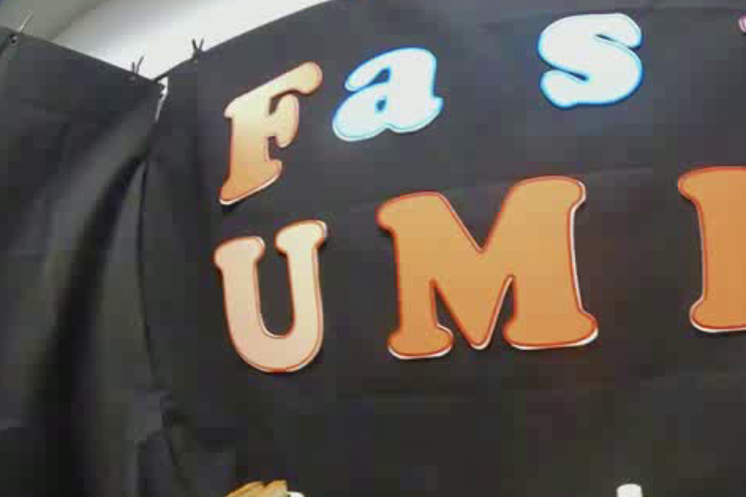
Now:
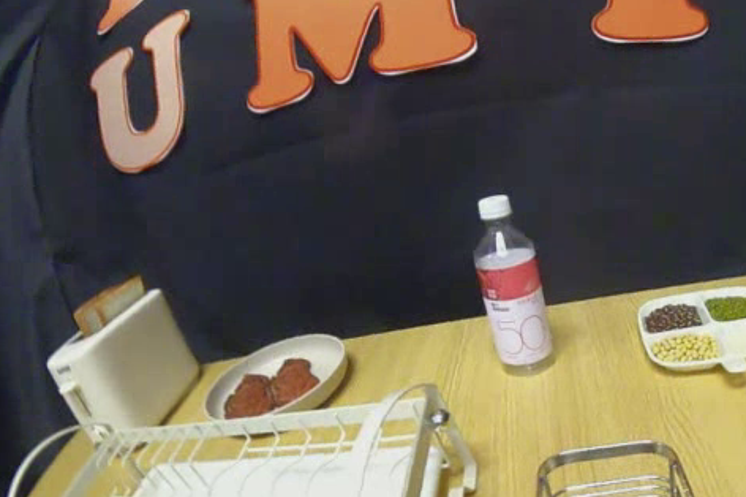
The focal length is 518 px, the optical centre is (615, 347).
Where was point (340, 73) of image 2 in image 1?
[477, 339]
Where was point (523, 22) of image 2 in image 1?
[632, 304]
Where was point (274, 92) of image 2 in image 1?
[415, 343]
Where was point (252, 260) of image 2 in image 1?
[382, 480]
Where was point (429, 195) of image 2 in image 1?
[552, 452]
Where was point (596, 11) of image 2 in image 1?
[693, 301]
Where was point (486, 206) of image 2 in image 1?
[622, 493]
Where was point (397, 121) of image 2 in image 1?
[525, 387]
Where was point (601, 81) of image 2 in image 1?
[696, 365]
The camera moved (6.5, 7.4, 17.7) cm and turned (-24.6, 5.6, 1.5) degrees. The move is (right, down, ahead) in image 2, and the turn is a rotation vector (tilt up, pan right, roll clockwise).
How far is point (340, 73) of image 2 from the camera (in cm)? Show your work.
In image 1: (477, 339)
Lens distortion: too large to triangulate
Depth by eye: about 51.8 cm
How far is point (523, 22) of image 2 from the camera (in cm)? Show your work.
In image 1: (632, 304)
Lens distortion: too large to triangulate
Depth by eye: about 52.2 cm
